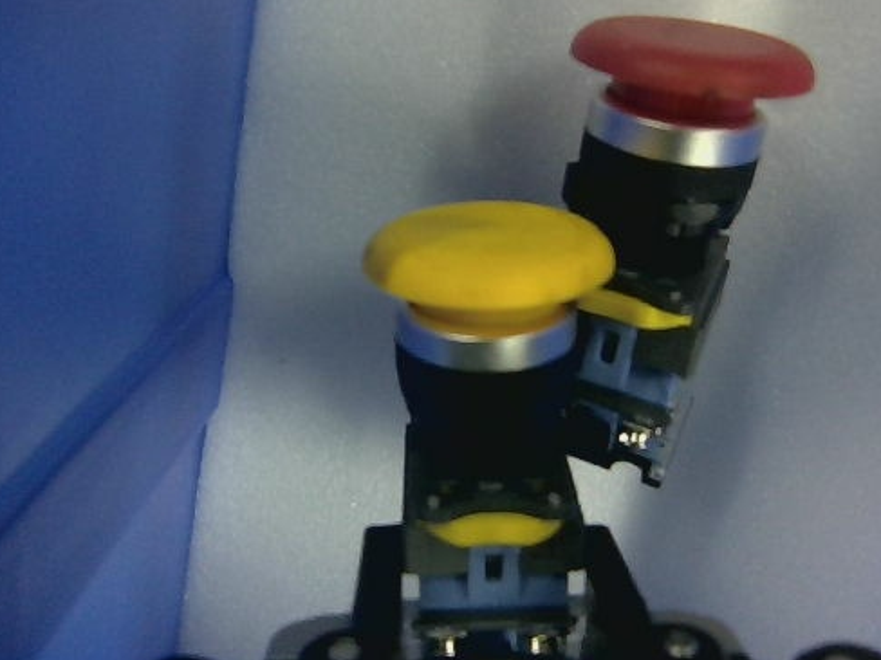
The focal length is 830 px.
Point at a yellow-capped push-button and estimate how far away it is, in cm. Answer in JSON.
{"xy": [490, 265], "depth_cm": 12.5}
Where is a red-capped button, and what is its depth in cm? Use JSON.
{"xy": [683, 71], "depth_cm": 13.2}
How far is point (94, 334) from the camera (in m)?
0.130
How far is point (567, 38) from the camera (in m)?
0.172
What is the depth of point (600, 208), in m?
0.143
